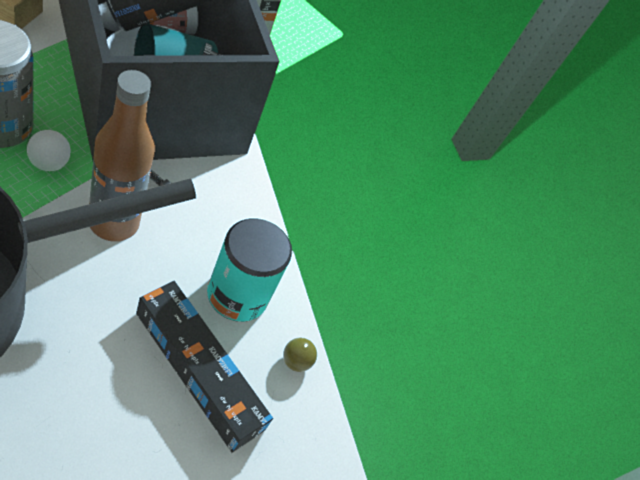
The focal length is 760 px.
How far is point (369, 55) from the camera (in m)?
2.51
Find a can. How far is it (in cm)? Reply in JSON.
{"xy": [248, 269], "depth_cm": 78.4}
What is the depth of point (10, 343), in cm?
77.3
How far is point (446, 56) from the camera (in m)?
2.63
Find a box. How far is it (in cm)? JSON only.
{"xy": [203, 365], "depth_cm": 78.7}
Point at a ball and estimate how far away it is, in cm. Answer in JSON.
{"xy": [48, 150], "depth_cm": 86.9}
